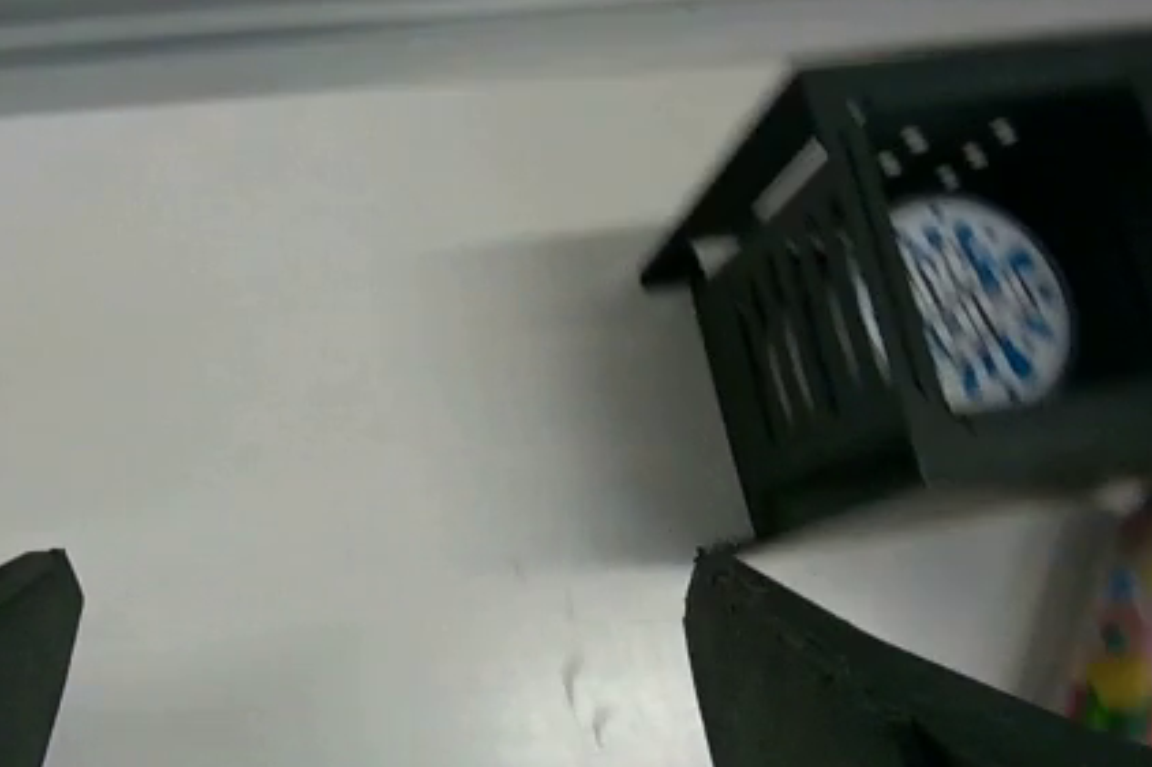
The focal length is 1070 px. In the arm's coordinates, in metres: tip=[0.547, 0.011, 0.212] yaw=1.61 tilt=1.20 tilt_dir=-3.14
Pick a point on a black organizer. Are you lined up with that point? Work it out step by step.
Black organizer: pixel (1128, 151)
Where the gripper would land if lowered vertically: (347, 707)
Error right in the image ≈ 0.193 m
Error up in the image ≈ 0.125 m
Image right, in the arm's axes = (cos(yaw), sin(yaw)) = (cos(1.61), sin(1.61)) = (-0.039, 0.999)
Image up, in the arm's axes = (-sin(yaw), cos(yaw)) = (-0.999, -0.039)
Move = error right · image right + error up · image up = 0.193 · (-0.039, 0.999) + 0.125 · (-0.999, -0.039) = (-0.132, 0.188) m
New position = tip + move = (0.547, 0.011) + (-0.132, 0.188) = (0.415, 0.199) m
Length of the move = √((-0.132)² + 0.188²) = 0.230 m
Lined up (within 0.02 m)? 0.230 ≥ 0.02, so no
